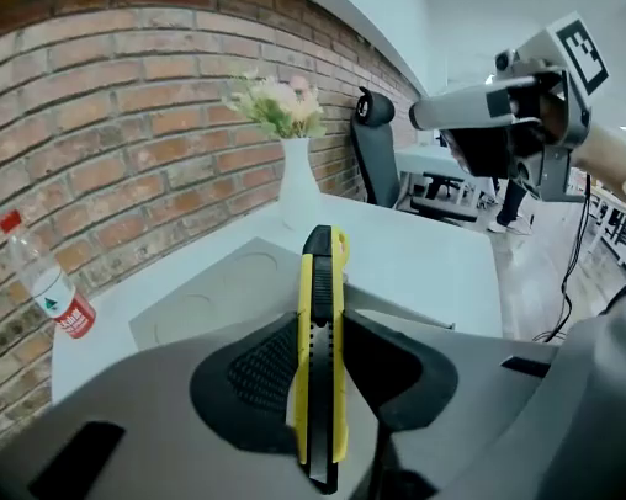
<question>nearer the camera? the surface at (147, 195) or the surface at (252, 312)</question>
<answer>surface at (252, 312)</answer>
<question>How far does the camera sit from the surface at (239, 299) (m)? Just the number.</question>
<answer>0.219</answer>
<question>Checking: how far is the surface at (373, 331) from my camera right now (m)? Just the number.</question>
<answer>0.084</answer>
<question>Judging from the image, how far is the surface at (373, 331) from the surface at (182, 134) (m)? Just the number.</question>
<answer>0.454</answer>
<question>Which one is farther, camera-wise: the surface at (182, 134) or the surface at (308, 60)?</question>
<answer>surface at (308, 60)</answer>
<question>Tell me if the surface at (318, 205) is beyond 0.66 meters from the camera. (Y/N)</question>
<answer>N.</answer>
